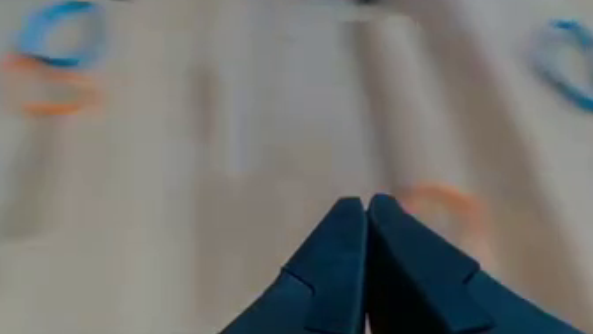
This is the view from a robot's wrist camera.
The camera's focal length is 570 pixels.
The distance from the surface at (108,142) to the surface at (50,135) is 3.9 centimetres.
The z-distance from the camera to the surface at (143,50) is 38.2 centimetres.
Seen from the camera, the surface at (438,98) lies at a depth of 33.9 centimetres.
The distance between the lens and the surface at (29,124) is 35.6 centimetres.
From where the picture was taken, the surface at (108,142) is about 34.3 centimetres away.
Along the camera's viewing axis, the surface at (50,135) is 35.0 centimetres out.
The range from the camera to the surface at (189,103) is 35.4 centimetres.
